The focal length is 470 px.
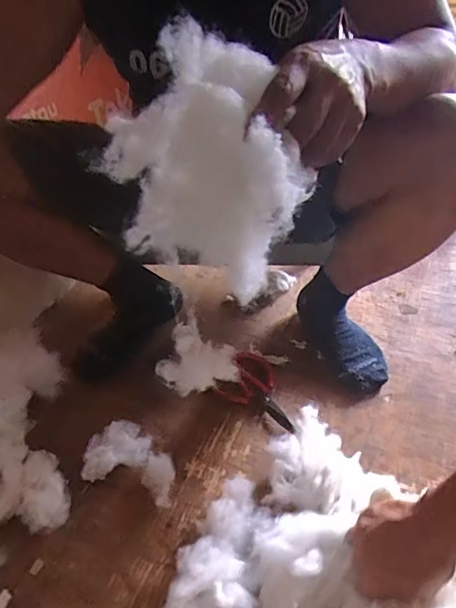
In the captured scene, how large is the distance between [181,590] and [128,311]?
466 millimetres

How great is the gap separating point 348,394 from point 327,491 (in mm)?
224

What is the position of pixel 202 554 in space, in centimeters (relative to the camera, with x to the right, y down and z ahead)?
(-2.8, 27.5, 51.2)

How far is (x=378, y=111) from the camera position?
0.450 meters

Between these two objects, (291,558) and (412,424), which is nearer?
(291,558)

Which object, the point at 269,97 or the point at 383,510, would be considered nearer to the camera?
the point at 269,97

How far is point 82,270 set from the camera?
2.595 feet

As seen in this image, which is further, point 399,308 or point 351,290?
point 399,308

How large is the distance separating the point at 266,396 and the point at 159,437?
7.20 inches

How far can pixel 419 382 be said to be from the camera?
0.770 metres

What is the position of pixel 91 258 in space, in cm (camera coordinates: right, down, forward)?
(-22.9, -7.5, 78.1)

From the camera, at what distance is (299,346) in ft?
2.817

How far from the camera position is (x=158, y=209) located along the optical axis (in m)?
0.409

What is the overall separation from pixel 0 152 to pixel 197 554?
591 millimetres

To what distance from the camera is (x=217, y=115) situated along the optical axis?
0.342m

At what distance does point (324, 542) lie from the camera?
509mm

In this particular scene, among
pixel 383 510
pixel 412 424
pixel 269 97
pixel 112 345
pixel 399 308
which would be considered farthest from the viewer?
pixel 399 308

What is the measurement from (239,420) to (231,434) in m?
0.028

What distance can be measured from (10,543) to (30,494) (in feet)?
0.192

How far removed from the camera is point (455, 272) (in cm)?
100.1

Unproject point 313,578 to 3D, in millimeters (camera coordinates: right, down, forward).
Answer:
(88, 283, 482)

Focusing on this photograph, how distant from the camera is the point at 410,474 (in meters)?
0.650

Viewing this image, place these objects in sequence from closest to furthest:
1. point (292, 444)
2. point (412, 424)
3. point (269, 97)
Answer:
point (269, 97), point (292, 444), point (412, 424)
